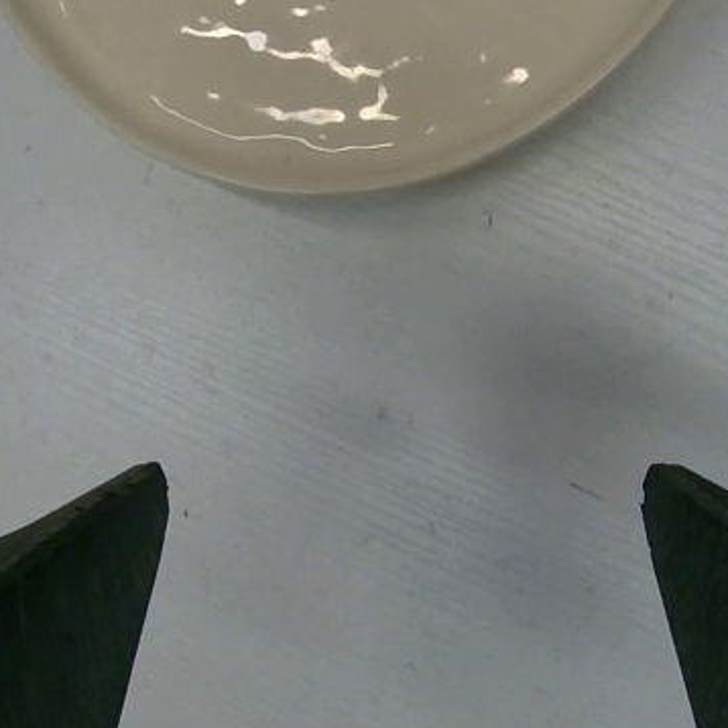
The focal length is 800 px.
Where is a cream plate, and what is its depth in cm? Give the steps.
Position in the image: (360, 11)
Opposite edges: (23, 31), (649, 31)
Apparent size = 649 - 23 = 626 px
Physical size ≈ 17.9 cm
Depth = focal length × physical size / apparent size = 800 × 17.9 / 626 = 22.9 cm
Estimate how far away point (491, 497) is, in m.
0.233
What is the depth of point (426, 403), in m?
0.234
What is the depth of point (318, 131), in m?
0.228
